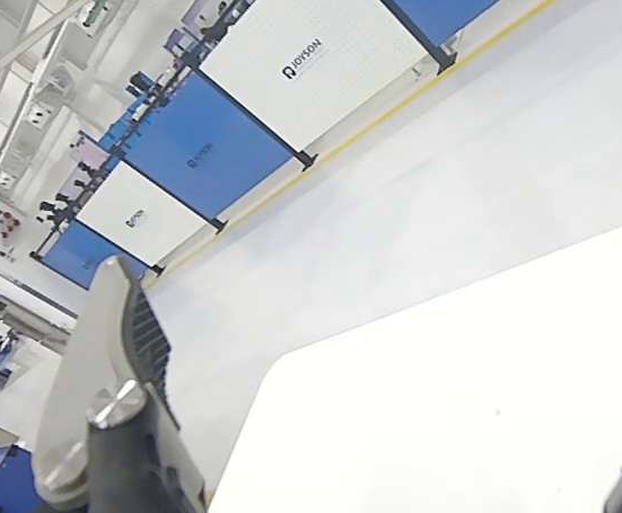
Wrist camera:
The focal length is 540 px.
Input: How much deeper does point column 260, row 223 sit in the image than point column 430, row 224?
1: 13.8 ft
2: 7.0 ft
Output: 2
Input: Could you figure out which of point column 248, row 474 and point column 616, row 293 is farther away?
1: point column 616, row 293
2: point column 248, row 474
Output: 2
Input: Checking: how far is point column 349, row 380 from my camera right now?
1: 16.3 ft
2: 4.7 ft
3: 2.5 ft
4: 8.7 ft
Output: 3
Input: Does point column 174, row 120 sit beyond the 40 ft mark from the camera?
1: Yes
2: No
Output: 2
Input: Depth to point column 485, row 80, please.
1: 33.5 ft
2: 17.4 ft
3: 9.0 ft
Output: 3
